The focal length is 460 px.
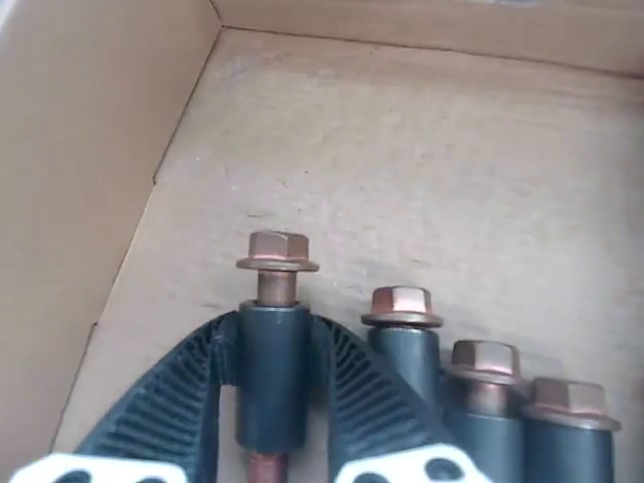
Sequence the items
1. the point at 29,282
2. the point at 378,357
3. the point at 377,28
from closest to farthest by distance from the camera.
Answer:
1. the point at 378,357
2. the point at 29,282
3. the point at 377,28

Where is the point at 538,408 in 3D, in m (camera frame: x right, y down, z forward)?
(0.059, 0.045, 0.119)

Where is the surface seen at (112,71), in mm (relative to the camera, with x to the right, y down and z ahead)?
(-67, -54, 153)

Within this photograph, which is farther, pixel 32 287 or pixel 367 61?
pixel 367 61

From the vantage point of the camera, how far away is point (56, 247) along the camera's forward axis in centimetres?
15.0

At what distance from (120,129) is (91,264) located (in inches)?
1.96

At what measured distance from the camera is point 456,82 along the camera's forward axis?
0.565ft

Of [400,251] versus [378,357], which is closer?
[378,357]

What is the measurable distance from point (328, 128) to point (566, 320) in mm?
106

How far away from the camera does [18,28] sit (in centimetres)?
11.9

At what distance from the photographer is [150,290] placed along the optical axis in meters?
0.175

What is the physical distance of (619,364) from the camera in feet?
0.447

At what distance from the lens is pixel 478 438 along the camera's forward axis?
11.6 cm

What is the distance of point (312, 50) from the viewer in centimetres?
19.1

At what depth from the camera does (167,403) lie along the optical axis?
0.089 m

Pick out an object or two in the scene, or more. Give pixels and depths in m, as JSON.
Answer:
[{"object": "copper bolt", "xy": [279, 251], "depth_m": 0.113}, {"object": "cardboard box", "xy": [82, 151], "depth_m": 0.150}, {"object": "dark sleeve", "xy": [273, 377], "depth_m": 0.111}]

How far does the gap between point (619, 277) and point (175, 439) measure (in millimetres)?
136

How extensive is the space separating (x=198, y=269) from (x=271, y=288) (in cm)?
6.8
